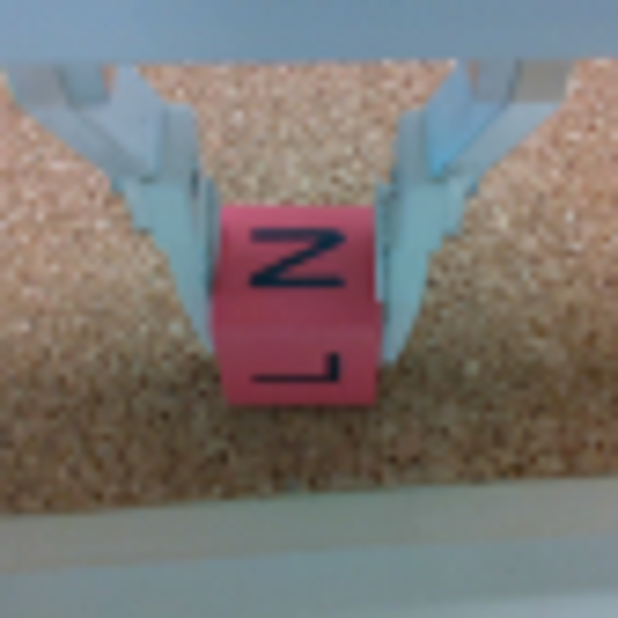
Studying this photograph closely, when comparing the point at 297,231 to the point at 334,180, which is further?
the point at 334,180

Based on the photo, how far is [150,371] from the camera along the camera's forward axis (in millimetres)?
189

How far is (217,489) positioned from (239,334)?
36 millimetres

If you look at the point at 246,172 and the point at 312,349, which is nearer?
the point at 312,349

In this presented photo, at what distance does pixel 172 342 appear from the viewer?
0.635ft

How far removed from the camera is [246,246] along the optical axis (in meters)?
0.172

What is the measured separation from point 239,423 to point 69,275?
0.064 m

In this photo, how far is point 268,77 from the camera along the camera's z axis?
246 millimetres

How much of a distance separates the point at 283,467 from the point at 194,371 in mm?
33

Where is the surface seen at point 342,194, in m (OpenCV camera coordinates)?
(0.007, -0.033, 0.218)

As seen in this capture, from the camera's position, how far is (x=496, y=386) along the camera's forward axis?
18.5cm

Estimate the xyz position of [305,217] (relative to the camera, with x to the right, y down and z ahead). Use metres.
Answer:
(-0.003, -0.021, 0.175)

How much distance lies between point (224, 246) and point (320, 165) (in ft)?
0.209

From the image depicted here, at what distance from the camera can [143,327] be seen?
196 mm

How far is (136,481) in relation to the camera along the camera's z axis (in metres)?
0.175

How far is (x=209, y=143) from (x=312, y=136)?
0.031m

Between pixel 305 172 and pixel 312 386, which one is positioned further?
pixel 305 172

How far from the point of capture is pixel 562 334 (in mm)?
193

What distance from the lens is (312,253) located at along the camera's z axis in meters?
0.171

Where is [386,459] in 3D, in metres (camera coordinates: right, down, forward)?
(0.016, 0.034, 0.176)

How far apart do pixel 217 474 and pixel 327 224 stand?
0.203 ft
